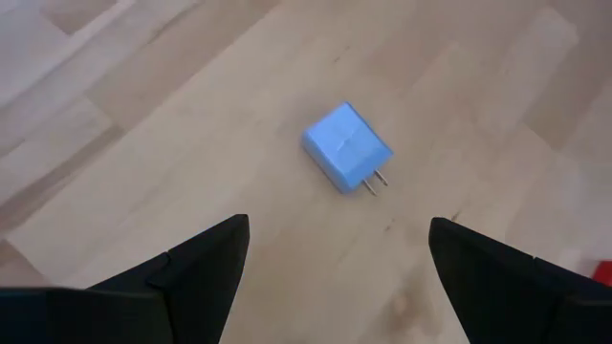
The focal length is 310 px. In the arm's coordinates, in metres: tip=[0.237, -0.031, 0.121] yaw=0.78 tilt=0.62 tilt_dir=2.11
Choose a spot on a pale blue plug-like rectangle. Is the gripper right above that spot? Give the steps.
Pale blue plug-like rectangle: at (346, 147)
Spot straight below the gripper: (293, 241)
Offset right in the image: about 0.036 m
Offset up in the image: about 0.067 m
Image right, in the arm's axes = (cos(yaw), sin(yaw)) = (cos(0.78), sin(0.78)) = (0.711, 0.703)
Image up, in the arm's axes = (-sin(yaw), cos(yaw)) = (-0.703, 0.711)
Move = offset right * image right + offset up * image up = 0.036 * (0.711, 0.703) + 0.067 * (-0.703, 0.711) = (-0.022, 0.073) m
Target = tip + move = (0.237, -0.031) + (-0.022, 0.073) = (0.215, 0.042) m
Distance to move = sqrt((-0.022)^2 + 0.073^2) = 0.076 m
Lined up (within 0.02 m)? 0.076 >= 0.02, so no
